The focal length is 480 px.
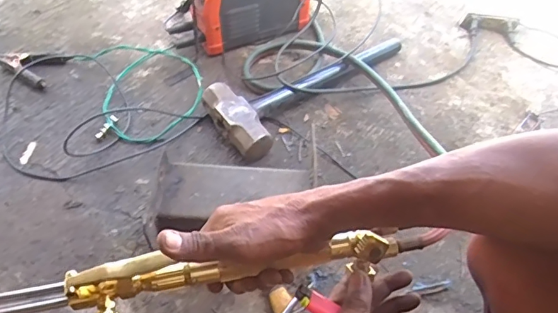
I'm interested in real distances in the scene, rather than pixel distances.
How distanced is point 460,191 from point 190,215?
43.3 centimetres

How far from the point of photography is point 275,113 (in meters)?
0.918

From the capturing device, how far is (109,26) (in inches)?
41.16

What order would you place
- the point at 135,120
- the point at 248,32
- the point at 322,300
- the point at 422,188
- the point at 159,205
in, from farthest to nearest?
1. the point at 248,32
2. the point at 135,120
3. the point at 159,205
4. the point at 322,300
5. the point at 422,188

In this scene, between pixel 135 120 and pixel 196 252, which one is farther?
pixel 135 120

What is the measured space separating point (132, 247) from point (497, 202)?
599 millimetres

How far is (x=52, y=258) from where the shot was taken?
29.98 inches

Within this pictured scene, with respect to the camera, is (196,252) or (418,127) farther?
(418,127)

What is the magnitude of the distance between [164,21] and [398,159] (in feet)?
1.943

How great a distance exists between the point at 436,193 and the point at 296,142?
21.05 inches

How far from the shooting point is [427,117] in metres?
0.901

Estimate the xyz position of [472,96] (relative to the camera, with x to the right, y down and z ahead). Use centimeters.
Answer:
(37.9, -11.9, 92.7)

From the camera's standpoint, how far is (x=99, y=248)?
762 mm

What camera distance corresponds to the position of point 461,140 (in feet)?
2.845

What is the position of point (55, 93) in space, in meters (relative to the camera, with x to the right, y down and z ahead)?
(-0.444, -0.126, 0.940)

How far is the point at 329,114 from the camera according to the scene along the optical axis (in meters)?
0.917

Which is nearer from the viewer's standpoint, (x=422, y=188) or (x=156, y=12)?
(x=422, y=188)

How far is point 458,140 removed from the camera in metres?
0.867

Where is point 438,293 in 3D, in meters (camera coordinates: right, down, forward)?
(0.232, 0.199, 0.705)

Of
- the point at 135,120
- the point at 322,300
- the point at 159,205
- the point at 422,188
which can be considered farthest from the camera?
the point at 135,120

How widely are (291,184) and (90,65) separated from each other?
538 mm

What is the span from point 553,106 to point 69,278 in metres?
0.885

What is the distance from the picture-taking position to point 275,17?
3.274ft
